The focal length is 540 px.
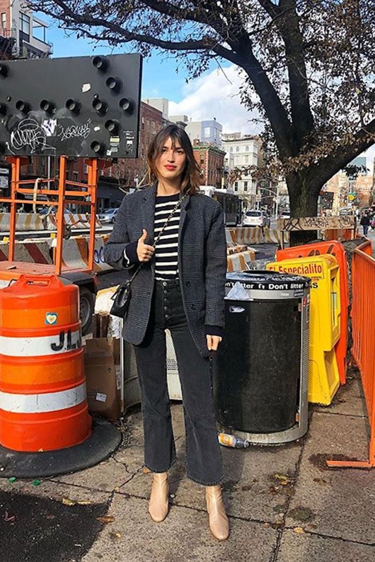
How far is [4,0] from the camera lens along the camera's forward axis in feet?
183

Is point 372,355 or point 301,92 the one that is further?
point 301,92

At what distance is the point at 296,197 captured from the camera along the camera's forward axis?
8211mm

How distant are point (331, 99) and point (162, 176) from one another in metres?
5.82

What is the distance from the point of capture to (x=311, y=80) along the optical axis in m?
7.29

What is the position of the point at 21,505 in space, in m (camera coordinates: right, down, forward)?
(-0.92, 1.24, 2.97)

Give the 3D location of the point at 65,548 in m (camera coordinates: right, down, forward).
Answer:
(-0.59, 1.29, 2.60)

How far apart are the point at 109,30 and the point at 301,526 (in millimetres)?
7163

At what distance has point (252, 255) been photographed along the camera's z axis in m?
9.04

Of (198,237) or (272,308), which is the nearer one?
(198,237)

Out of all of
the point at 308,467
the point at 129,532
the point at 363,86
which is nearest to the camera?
the point at 129,532

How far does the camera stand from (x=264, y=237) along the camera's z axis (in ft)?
83.3

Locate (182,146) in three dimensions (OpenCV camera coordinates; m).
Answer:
(-0.02, -0.69, 2.76)

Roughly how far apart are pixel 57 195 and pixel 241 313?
2676mm

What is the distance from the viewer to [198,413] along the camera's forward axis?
282 centimetres

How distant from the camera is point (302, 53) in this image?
728 cm

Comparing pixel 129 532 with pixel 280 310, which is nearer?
pixel 129 532

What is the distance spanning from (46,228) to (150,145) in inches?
811

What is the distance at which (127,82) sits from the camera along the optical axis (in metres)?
5.09

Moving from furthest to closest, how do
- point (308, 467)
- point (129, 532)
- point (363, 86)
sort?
1. point (363, 86)
2. point (308, 467)
3. point (129, 532)

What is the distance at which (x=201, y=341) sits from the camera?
276 cm

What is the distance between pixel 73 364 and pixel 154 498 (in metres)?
1.06

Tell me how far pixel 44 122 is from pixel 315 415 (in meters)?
3.83
